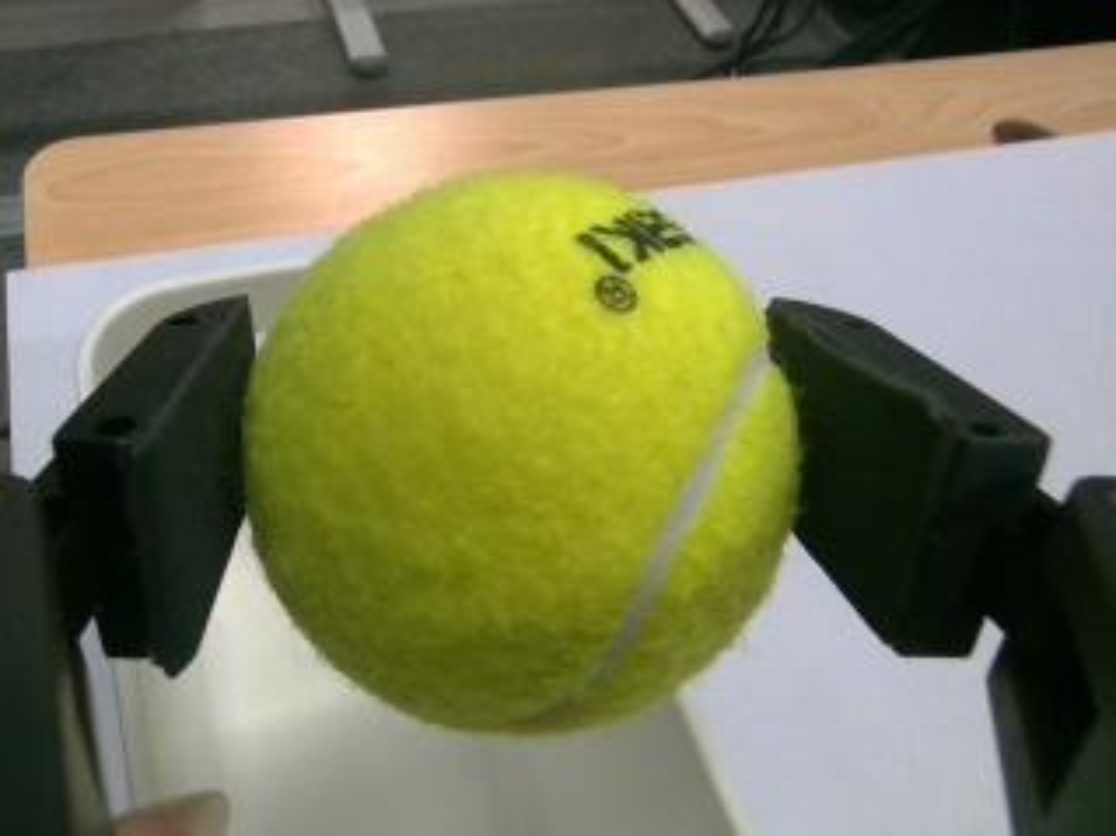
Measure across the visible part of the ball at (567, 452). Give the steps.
Physical span ≈ 6.6 cm
Edges: (246, 452), (799, 452)
Span in pixels = 799 - 246 = 553 px
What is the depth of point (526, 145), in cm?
39.5
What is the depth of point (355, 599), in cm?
8.5
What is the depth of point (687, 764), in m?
0.138
